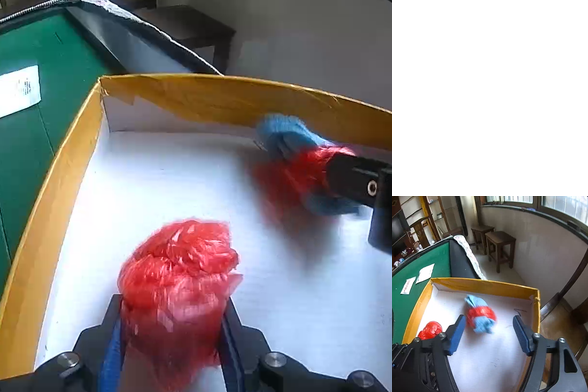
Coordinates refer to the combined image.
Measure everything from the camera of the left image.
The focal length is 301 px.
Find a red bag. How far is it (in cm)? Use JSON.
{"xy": [181, 280], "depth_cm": 9.8}
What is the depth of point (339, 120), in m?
0.164
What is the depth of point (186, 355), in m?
0.093
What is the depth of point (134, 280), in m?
0.101
